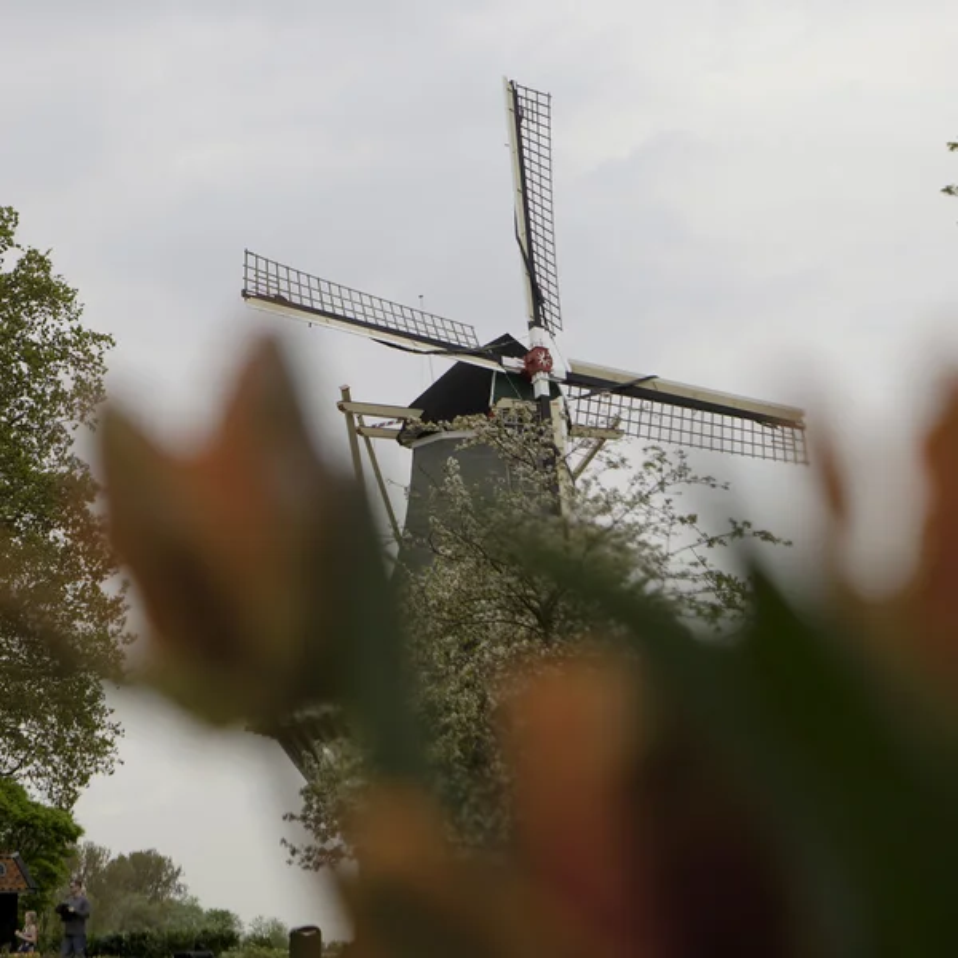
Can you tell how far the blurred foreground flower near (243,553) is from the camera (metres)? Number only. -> 0.300
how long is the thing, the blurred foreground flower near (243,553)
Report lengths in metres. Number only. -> 0.060
